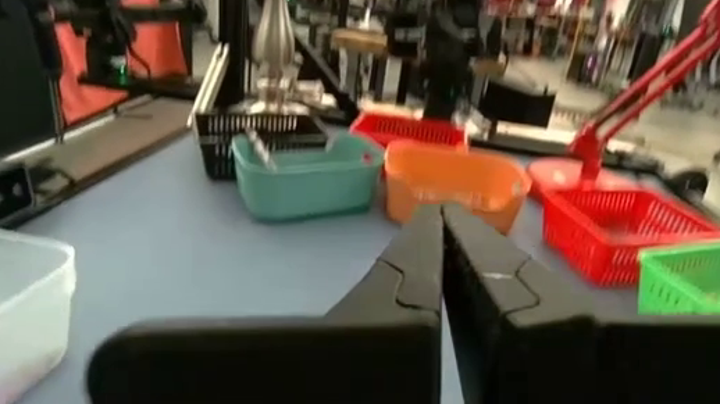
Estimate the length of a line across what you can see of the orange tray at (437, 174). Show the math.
Physical size ≈ 14.4 cm
Edges: (387, 179), (526, 194)
Apparent size = √((526 − 387)² + (194 − 179)²) = 140 px
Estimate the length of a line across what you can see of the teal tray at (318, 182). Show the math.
Physical size ≈ 14.4 cm
Edges: (237, 178), (380, 176)
Apparent size = √((380 − 237)² + (178 − 176)²) = 143 px
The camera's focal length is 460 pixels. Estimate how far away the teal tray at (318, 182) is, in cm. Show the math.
Distance from the camera = focal length × physical size / apparent size = 460 × 14.4 / 143 = 46.3 cm
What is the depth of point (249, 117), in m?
0.602
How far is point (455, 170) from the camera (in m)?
0.556
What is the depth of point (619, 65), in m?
3.492
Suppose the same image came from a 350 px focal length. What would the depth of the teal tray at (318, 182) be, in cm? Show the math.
Distance from the camera = focal length × physical size / apparent size = 350 × 14.4 / 143 = 35.2 cm
